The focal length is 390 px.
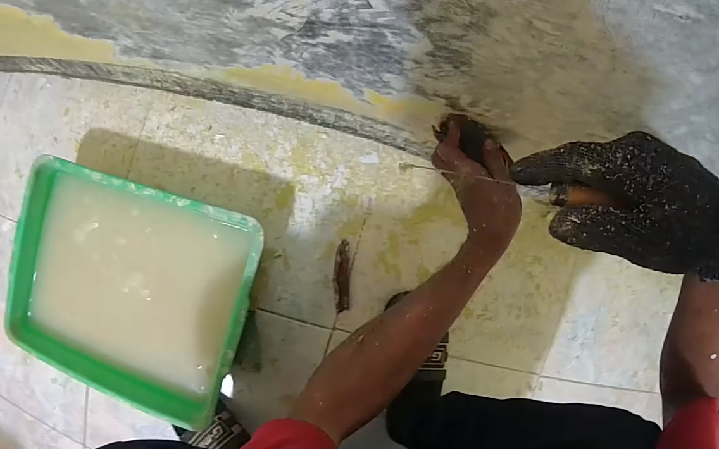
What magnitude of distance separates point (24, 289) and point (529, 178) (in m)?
0.674

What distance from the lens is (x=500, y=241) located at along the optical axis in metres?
0.371

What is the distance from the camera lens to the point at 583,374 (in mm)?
639

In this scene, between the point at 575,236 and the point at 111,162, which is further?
the point at 111,162

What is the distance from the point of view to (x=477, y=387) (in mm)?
624

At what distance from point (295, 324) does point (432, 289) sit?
282 millimetres

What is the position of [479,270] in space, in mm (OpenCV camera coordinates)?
(119, 44, 372)

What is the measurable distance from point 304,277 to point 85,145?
0.452m

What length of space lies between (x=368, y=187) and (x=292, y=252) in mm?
153

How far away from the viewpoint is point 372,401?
1.081ft

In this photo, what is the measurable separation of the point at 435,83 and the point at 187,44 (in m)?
0.275

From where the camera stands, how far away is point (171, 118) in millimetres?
566

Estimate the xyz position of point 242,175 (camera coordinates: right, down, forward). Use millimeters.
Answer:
(-178, -77, 576)

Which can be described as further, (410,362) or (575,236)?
(410,362)

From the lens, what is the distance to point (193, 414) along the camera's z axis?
442mm

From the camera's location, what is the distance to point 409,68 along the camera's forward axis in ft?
1.092

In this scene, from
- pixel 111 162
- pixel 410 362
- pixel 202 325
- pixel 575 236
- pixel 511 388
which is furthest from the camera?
pixel 511 388

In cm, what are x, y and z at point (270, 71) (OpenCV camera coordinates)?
(-10.1, -18.2, 42.3)

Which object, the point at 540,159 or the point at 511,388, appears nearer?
the point at 540,159

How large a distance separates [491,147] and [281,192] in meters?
0.321

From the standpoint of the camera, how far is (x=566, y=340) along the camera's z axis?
0.633 m

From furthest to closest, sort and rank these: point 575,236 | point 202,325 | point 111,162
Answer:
point 111,162 > point 202,325 > point 575,236

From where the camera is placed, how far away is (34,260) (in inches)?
17.70
